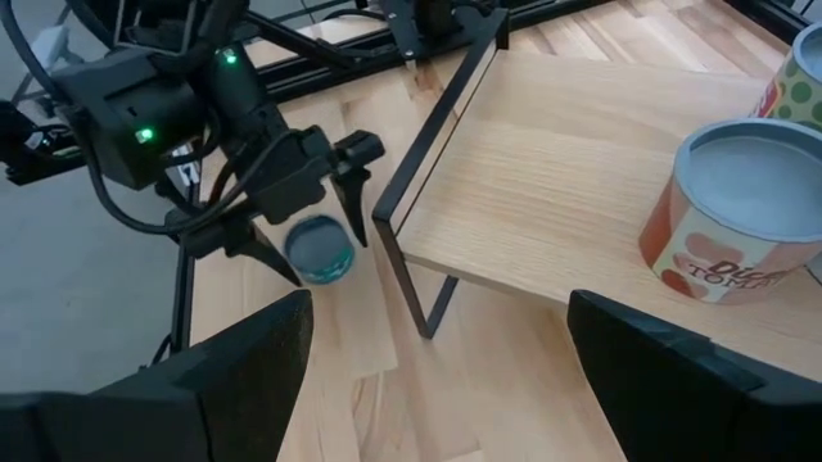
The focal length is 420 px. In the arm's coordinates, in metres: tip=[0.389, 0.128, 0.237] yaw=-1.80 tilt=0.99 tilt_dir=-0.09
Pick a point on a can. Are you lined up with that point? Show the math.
Can: at (732, 232)
Where the gripper would land if lowered vertically: (489, 448)
Offset right in the image ≈ 0.105 m
Offset up in the image ≈ 0.043 m
Image right, in the arm's axes = (cos(yaw), sin(yaw)) = (cos(-1.80), sin(-1.80)) = (-0.227, -0.974)
Image up, in the arm's axes = (-sin(yaw), cos(yaw)) = (0.974, -0.227)
Move = offset right × image right + offset up × image up = 0.105 × (-0.227, -0.974) + 0.043 × (0.974, -0.227) = (0.018, -0.112) m
Target = tip + move = (0.389, 0.128) + (0.018, -0.112) = (0.407, 0.016) m
Distance to move = √(0.018² + (-0.112)²) = 0.113 m
Lined up (within 0.02 m)? 0.113 ≥ 0.02, so no
